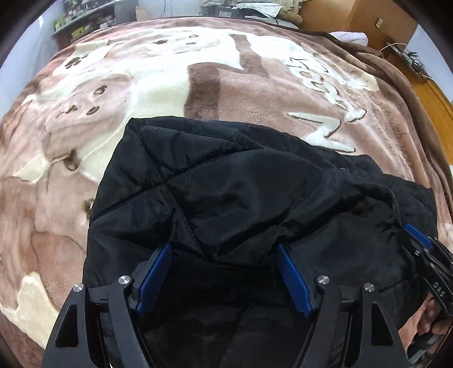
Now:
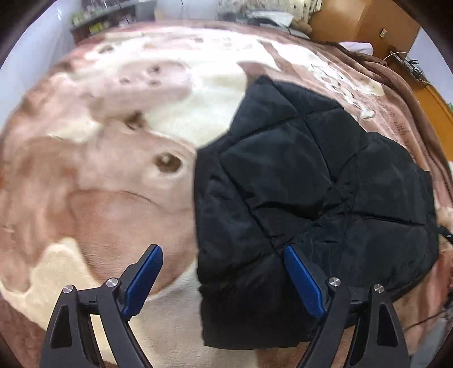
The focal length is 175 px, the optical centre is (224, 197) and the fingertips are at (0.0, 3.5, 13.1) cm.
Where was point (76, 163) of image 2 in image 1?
[32, 205]
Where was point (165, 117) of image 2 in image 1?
[95, 154]
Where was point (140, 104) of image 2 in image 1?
[76, 140]
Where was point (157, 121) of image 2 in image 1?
[88, 159]
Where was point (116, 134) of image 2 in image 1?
[58, 175]
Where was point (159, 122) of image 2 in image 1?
[90, 161]
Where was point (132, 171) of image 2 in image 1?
[69, 216]
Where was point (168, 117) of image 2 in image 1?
[97, 154]
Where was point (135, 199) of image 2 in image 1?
[72, 244]
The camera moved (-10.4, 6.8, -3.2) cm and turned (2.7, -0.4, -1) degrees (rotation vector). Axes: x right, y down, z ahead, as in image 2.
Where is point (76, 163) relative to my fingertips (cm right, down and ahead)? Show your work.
Same point in image 1: (32, 205)
Lens distortion: too large to triangulate
Depth by eye ≈ 19.3 cm
Right of the camera ≈ -23.0 cm
Down from the camera ≈ -5.4 cm
From the fingertips = (right, down, depth) - fingertips = (-23.0, -5.4, 19.3) - (0.0, 3.5, 13.1) = (-23.0, -8.9, 6.2) cm
Between the fingers? no
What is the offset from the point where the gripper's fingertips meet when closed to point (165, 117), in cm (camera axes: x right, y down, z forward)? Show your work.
Same point in image 1: (95, 154)
Lens distortion: too large to triangulate
Depth by eye ≈ 24.7 cm
Right of the camera ≈ -9.4 cm
Down from the camera ≈ -12.8 cm
From the fingertips = (right, down, depth) - fingertips = (-9.4, -12.8, 24.7) - (0.0, 3.5, 13.1) = (-9.4, -16.3, 11.6) cm
Between the fingers? no
